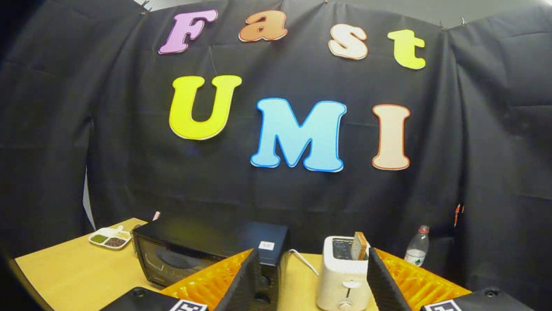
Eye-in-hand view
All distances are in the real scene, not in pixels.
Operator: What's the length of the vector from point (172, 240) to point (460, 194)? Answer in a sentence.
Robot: Point (460, 194) lies at a distance from point (172, 240) of about 962 mm.
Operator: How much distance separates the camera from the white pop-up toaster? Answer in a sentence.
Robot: The depth of the white pop-up toaster is 373 mm.
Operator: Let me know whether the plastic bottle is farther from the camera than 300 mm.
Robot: Yep
